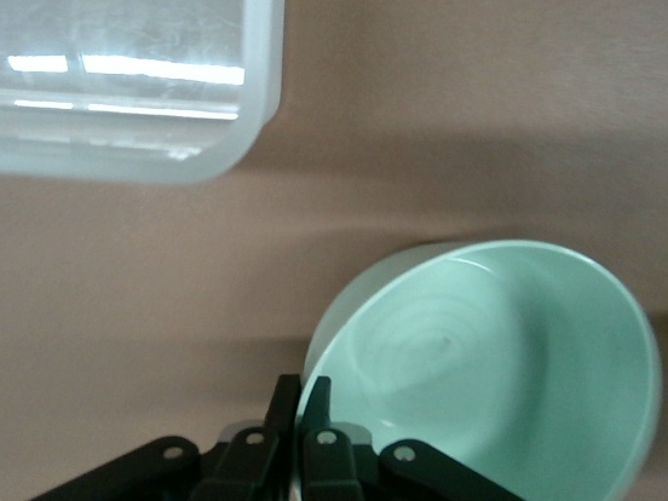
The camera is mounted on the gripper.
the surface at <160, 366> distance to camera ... 20 cm
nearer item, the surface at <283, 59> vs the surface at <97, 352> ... the surface at <283, 59>
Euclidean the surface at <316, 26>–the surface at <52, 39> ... 9 cm
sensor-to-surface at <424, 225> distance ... 18 cm
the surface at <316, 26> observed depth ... 17 cm
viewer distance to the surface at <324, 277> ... 19 cm
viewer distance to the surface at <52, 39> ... 17 cm
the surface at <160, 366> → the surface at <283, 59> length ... 13 cm
